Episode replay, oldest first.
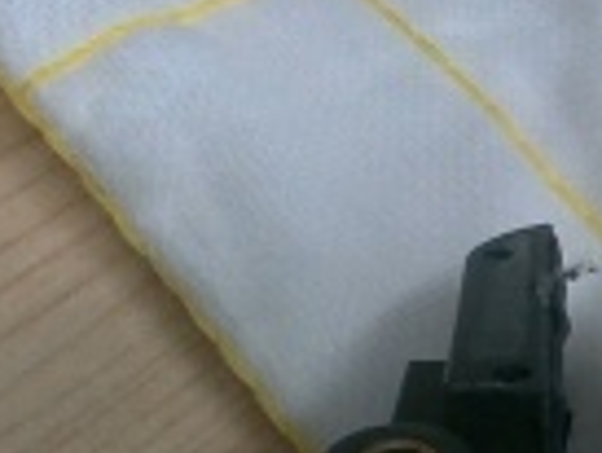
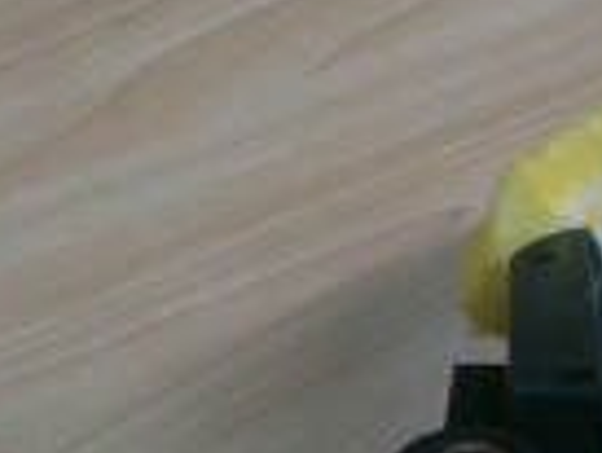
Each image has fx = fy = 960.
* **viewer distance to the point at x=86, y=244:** 7.5 inches
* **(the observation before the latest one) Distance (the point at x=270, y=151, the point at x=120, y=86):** 0.8 inches
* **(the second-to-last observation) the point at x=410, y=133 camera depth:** 5.1 inches
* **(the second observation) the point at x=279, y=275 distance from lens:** 7.2 inches
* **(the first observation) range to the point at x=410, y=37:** 5.5 inches
